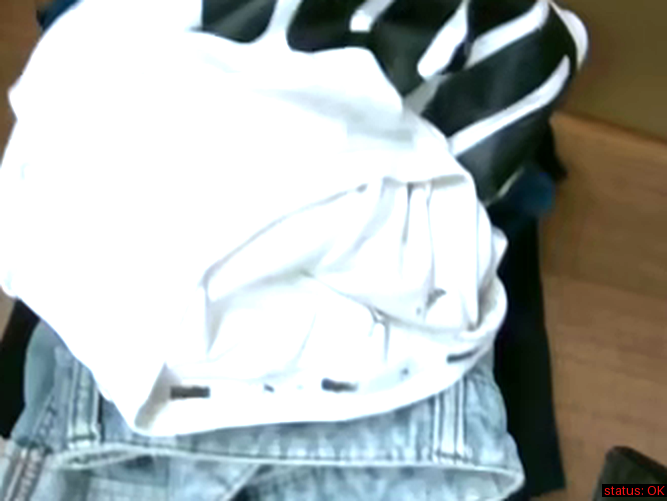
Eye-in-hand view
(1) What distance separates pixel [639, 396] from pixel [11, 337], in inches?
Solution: Approximately 13.1 in.
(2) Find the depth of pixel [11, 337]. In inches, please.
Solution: Approximately 12.8 in.
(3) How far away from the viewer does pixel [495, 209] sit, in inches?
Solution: Approximately 11.6 in.
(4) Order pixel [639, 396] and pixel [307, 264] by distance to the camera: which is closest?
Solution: Pixel [307, 264].
